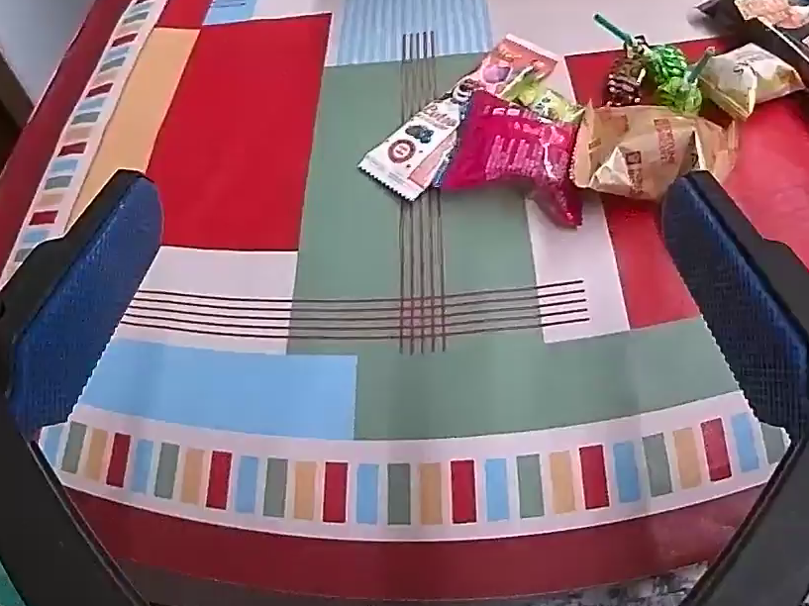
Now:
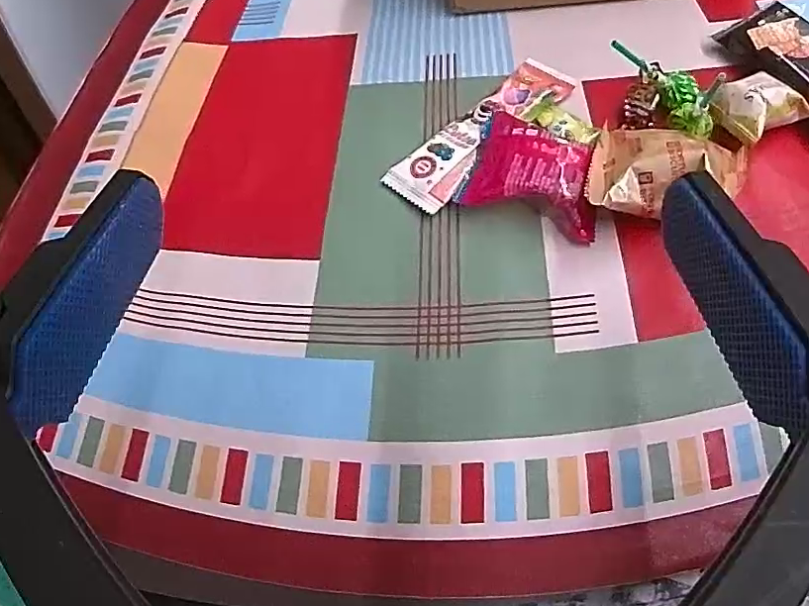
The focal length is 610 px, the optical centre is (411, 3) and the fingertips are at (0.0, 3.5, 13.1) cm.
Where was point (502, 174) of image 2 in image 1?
[484, 157]
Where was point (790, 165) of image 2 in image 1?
[782, 141]
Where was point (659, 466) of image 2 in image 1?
[656, 459]
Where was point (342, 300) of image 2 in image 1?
[322, 293]
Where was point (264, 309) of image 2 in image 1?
[245, 304]
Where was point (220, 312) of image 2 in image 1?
[201, 309]
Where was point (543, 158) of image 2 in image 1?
[526, 139]
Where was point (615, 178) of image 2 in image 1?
[601, 159]
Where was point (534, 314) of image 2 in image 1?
[521, 303]
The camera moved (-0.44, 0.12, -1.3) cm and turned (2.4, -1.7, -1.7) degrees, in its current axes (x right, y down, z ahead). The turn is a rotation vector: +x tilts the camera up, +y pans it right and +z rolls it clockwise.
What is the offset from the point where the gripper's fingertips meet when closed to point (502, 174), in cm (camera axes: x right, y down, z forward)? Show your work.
Same point in image 1: (484, 157)
Lens distortion: too large to triangulate
Estimated depth ≈ 28.4 cm
Right of the camera ≈ 4.4 cm
Down from the camera ≈ 8.2 cm
Offset = (right, down, depth) - fingertips = (4.4, 8.2, 28.4) - (0.0, 3.5, 13.1) = (4.4, 4.7, 15.3) cm
Between the fingers? no
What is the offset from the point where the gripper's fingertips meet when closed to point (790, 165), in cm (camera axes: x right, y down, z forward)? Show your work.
Same point in image 1: (782, 141)
Lens distortion: too large to triangulate
Estimated depth ≈ 28.1 cm
Right of the camera ≈ 21.0 cm
Down from the camera ≈ 8.9 cm
Offset = (right, down, depth) - fingertips = (21.0, 8.9, 28.1) - (0.0, 3.5, 13.1) = (21.0, 5.4, 15.0) cm
Between the fingers? no
